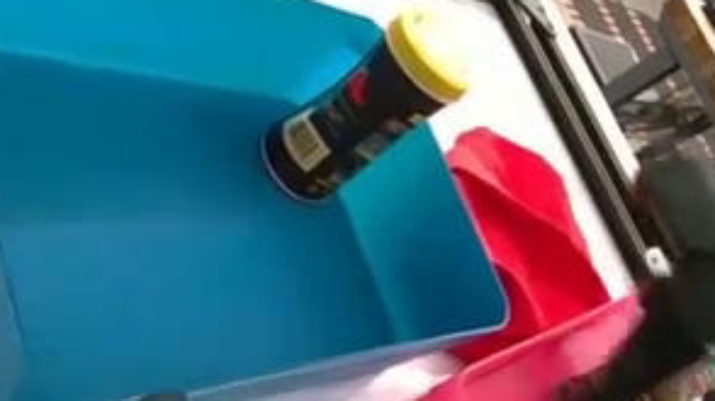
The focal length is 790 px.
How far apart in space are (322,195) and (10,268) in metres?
0.177

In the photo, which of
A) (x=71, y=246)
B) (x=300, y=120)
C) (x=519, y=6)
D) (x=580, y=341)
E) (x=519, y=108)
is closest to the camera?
(x=71, y=246)

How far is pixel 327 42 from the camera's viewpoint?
1.445 feet

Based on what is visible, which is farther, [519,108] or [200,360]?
[519,108]

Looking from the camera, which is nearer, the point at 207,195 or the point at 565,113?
the point at 207,195

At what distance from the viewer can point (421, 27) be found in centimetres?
37.8

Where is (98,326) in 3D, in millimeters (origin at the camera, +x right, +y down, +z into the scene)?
(-101, 50, 308)

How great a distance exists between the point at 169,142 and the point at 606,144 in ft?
1.815

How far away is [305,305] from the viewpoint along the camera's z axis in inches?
15.46

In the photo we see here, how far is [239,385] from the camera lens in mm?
271

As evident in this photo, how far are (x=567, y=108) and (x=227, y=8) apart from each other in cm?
46.5

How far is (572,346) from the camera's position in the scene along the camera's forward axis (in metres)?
0.532

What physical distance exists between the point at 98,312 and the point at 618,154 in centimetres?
64.6

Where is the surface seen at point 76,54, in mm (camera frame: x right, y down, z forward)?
(-126, -64, 367)

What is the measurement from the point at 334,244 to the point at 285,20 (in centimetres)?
11.9

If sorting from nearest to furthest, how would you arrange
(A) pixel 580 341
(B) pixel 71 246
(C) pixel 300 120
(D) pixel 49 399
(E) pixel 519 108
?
1. (D) pixel 49 399
2. (B) pixel 71 246
3. (C) pixel 300 120
4. (A) pixel 580 341
5. (E) pixel 519 108

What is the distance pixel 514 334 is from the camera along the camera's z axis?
0.462m

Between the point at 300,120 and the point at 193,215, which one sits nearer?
the point at 193,215

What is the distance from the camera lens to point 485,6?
2.554 feet

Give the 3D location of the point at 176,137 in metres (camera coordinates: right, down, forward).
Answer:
(-0.088, -0.030, 0.391)

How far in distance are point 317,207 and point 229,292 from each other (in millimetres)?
92

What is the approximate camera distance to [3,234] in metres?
0.301

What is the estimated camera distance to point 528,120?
2.355 feet
